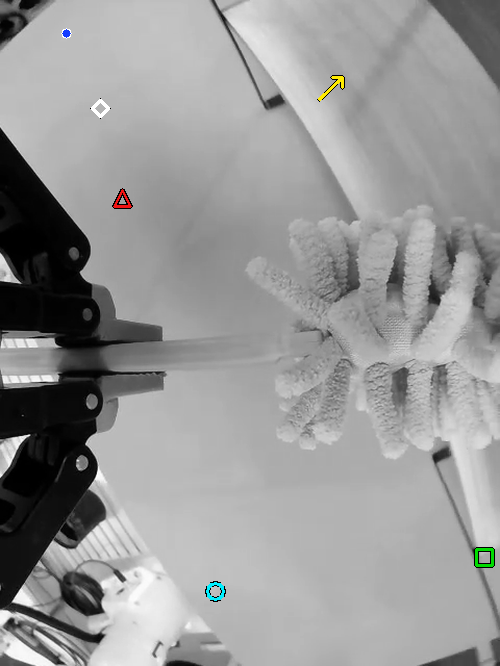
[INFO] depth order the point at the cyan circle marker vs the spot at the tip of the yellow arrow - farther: the point at the cyan circle marker
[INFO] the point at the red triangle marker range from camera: 38.4 centimeters
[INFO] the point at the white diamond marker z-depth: 37.5 centimeters
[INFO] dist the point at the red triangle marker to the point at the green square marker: 61.2 centimeters
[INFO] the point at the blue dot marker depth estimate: 37.1 centimeters
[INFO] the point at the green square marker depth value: 34.3 centimeters
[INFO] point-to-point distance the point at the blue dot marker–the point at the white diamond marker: 17.8 centimeters
